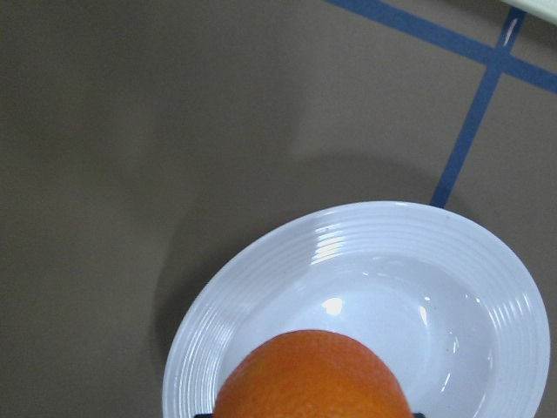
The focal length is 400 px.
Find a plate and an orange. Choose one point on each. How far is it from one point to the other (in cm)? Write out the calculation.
Plate: pixel (411, 279), depth: about 22.6 cm
Orange: pixel (308, 374), depth: about 12.8 cm
Gap in the image plane: about 6.6 cm
Depth gap = 22.6 - 12.8 = 9.8 cm
Distance = sqrt(gap in the image plane^2 + depth gap^2) = sqrt(6.6^2 + 9.8^2) = 11.8 cm
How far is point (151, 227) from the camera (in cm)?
22.0
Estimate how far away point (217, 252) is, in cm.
22.8
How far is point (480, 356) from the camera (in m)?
0.241
